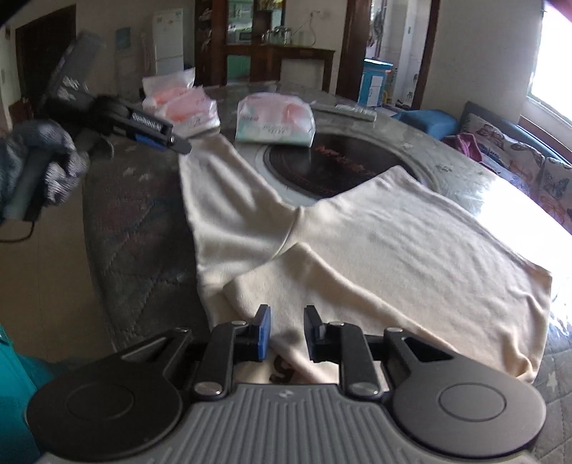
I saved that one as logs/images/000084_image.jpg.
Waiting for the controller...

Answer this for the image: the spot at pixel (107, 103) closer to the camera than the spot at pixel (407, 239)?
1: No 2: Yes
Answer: 2
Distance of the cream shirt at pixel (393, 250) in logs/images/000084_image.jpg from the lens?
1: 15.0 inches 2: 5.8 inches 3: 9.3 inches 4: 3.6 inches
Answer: 3
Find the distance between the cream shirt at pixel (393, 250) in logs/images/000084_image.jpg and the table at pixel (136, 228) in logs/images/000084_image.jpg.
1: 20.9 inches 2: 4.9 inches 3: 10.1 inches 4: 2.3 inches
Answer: 3
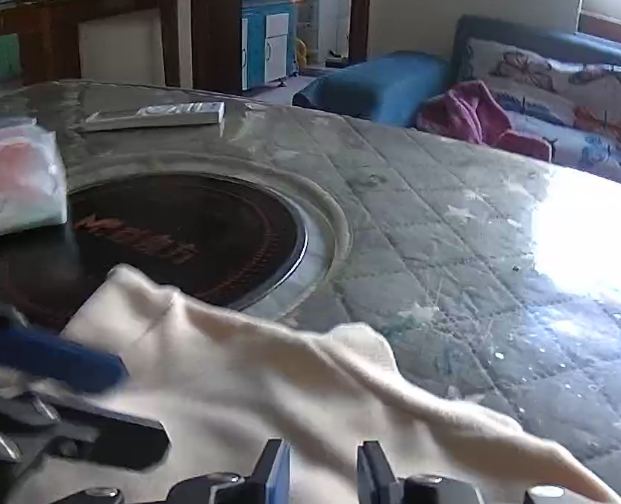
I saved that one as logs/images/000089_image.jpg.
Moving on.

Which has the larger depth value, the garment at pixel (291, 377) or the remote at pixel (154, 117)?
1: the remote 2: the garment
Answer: 1
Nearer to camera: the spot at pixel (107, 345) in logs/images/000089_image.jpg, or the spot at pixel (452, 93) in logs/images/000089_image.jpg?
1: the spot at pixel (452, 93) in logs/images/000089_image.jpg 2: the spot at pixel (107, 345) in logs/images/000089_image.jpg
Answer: 2
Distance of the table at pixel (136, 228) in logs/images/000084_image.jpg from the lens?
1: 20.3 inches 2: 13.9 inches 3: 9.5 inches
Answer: 3
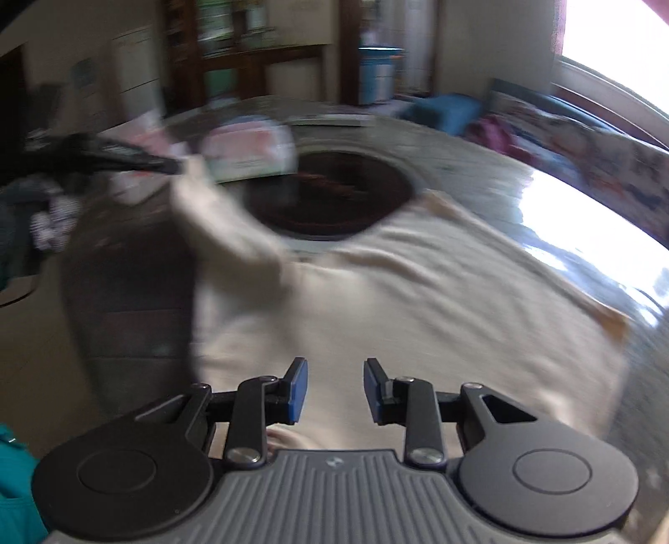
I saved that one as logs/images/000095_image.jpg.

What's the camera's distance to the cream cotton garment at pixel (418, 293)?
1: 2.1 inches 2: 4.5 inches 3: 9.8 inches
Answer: 3
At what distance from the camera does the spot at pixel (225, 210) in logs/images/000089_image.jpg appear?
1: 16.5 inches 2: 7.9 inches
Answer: 1
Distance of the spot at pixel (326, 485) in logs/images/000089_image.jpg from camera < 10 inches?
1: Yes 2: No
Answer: 1
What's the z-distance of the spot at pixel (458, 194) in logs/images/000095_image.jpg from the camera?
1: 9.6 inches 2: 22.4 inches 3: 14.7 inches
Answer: 3
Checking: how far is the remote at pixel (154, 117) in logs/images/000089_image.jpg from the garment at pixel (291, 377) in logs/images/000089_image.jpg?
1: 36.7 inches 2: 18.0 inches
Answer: 2
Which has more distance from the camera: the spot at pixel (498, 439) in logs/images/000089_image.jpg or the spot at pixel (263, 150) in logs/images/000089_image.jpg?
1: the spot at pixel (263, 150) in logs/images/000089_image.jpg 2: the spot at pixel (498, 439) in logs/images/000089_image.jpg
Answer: 1
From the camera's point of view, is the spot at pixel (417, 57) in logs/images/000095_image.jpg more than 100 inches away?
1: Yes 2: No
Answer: 1
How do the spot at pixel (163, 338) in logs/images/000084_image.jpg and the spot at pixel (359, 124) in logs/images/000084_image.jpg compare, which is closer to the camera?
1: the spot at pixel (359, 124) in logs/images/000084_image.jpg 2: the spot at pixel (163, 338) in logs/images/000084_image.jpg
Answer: 2
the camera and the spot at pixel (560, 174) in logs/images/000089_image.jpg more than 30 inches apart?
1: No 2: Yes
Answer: 1
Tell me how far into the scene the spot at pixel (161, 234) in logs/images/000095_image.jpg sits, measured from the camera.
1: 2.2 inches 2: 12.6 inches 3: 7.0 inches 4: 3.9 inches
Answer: 2
